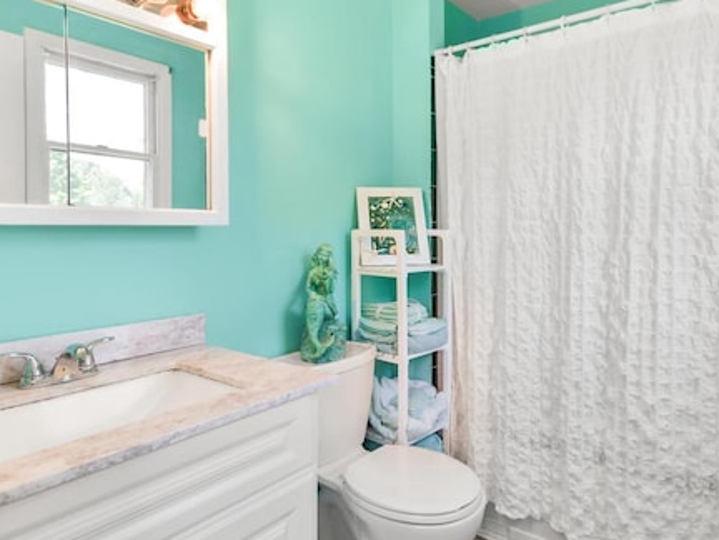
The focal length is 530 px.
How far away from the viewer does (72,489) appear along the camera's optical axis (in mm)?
959

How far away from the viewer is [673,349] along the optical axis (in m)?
1.69

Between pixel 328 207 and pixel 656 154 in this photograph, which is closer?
pixel 656 154

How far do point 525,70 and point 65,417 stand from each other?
6.15ft

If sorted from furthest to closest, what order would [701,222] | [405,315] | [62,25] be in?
[405,315] → [701,222] → [62,25]

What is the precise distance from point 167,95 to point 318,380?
3.07 ft

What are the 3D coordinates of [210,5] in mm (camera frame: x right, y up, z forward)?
(-454, 811, 1618)

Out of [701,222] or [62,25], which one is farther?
[701,222]

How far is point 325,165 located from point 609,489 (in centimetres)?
157

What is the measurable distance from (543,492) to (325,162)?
1512mm

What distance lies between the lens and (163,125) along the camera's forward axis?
1574 millimetres

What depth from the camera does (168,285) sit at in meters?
1.63

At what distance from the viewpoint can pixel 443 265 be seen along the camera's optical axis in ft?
7.40

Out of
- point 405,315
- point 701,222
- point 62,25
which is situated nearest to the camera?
point 62,25

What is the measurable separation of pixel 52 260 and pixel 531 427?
1696 mm

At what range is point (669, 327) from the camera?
1691mm

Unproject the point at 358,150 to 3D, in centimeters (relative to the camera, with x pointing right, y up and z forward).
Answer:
(0, 51, 223)

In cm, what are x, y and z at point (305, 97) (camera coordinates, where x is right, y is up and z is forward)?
(-20, 65, 198)

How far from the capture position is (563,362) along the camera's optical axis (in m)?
1.94

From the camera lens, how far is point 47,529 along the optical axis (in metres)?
0.94

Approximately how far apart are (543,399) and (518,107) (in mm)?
1129

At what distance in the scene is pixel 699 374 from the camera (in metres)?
1.65
